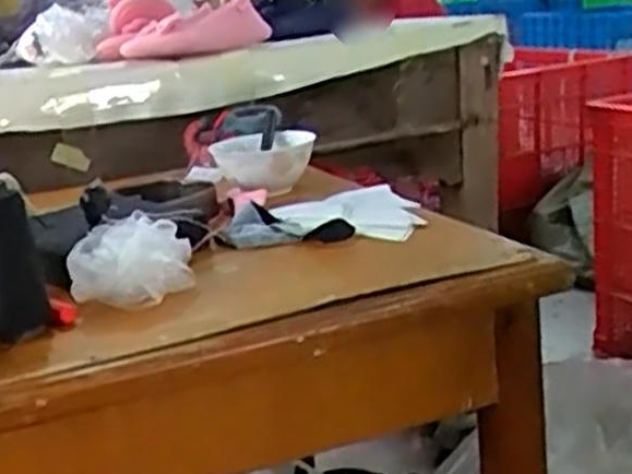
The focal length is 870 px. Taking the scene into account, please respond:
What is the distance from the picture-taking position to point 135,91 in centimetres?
123.1

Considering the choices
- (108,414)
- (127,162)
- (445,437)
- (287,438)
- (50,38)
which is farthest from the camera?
(445,437)

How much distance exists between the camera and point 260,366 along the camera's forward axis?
60.5 centimetres

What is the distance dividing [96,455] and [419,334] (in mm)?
243

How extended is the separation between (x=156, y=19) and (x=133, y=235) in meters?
0.720

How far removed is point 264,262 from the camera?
79.1cm

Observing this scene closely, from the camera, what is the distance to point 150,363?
23.01 inches

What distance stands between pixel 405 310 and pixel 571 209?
150.3 cm

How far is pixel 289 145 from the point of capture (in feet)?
3.458

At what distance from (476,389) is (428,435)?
0.817 metres

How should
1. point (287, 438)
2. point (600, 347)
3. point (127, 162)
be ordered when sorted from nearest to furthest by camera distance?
point (287, 438), point (127, 162), point (600, 347)

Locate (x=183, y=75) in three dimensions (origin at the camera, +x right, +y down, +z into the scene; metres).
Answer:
(-0.187, -0.228, 1.229)

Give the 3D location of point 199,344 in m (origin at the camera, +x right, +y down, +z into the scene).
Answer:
(-0.079, 0.073, 0.590)

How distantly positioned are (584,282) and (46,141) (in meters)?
1.287

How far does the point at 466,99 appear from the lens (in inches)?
59.59

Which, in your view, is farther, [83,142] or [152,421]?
[83,142]

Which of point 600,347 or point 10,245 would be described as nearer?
point 10,245

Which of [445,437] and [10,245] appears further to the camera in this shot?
[445,437]

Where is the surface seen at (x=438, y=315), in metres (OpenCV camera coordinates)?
(0.092, 0.059, 0.660)

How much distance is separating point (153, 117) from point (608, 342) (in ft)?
3.375

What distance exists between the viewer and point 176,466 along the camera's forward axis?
0.602m

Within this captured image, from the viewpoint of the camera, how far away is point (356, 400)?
64.6cm

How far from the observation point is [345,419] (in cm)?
65.2
